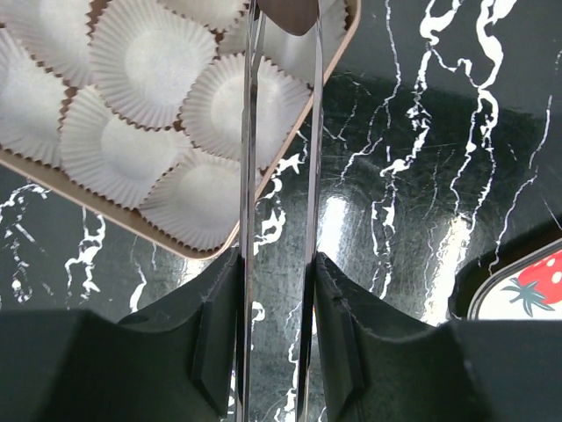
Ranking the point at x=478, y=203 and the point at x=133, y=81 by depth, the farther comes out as the point at x=478, y=203.
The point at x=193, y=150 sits 8.8 inches from the camera.
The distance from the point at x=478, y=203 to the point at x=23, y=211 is 13.8 inches.
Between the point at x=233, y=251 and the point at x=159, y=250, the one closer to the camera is the point at x=233, y=251.
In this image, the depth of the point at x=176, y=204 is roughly 9.7 inches.
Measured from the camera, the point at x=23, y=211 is 10.0 inches away.
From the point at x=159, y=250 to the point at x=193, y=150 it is 3.5 inches.
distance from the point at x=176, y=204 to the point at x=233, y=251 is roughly 4.9 inches
